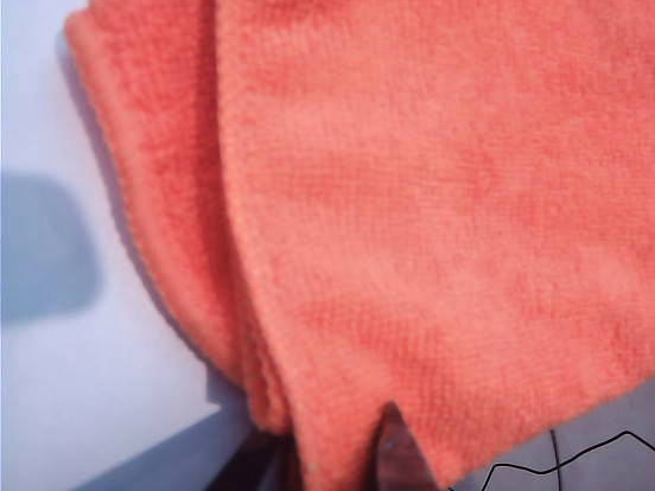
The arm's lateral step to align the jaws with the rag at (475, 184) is 2.9 centimetres right.
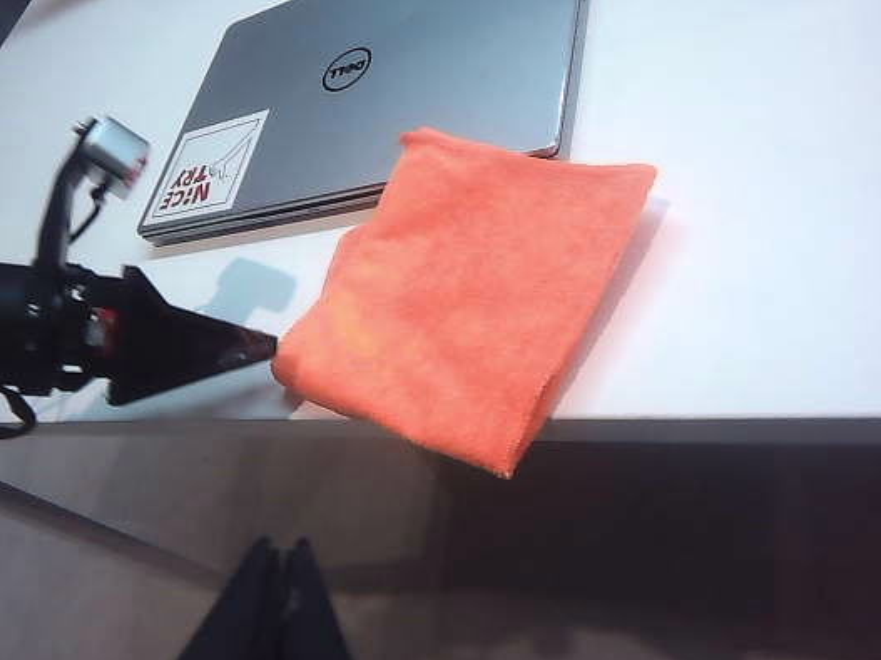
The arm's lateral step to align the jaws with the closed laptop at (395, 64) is 2.6 centimetres right.
